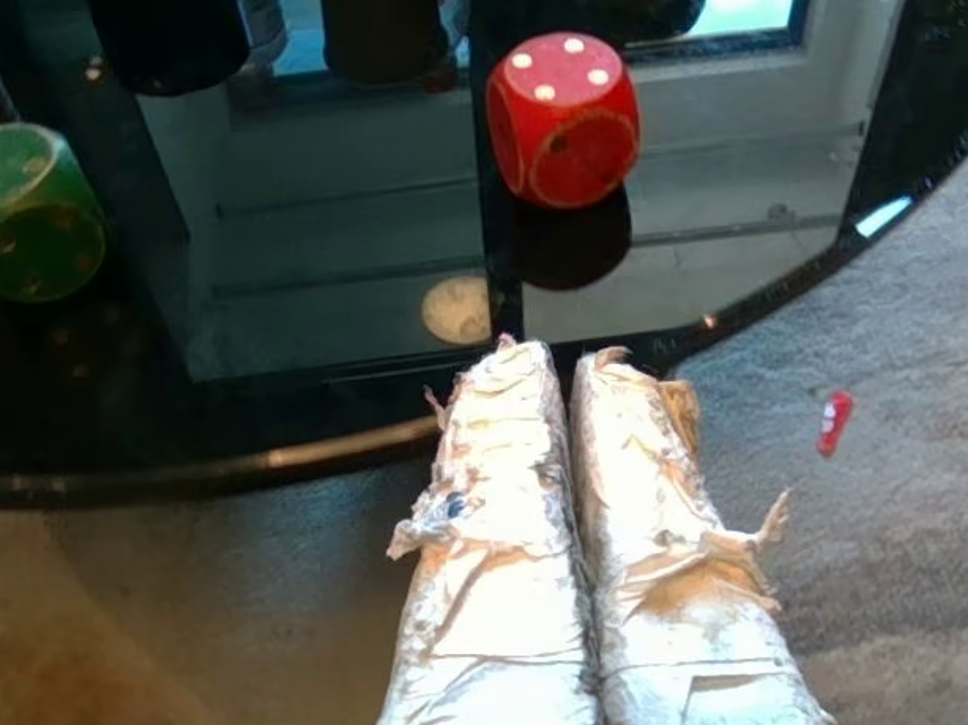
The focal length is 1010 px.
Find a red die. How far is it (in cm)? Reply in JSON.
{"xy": [558, 87], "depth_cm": 36.0}
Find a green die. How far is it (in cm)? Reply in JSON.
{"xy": [11, 189], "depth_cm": 35.4}
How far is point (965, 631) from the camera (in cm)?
74.0
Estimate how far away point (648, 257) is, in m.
0.383
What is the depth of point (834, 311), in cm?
92.0
